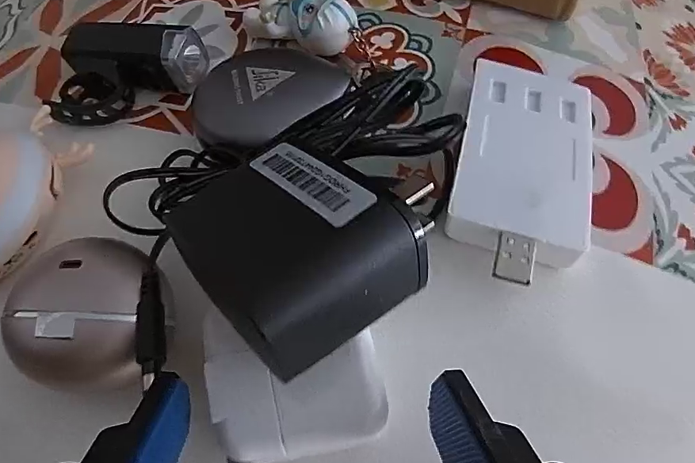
width of the black power adapter @ 302,249 = 1.7 inches
direct distance the black power adapter @ 302,249–the white multi-port charger @ 522,181 = 3.5 inches
farther object (the white multi-port charger @ 522,181 | the black power adapter @ 302,249) = The white multi-port charger
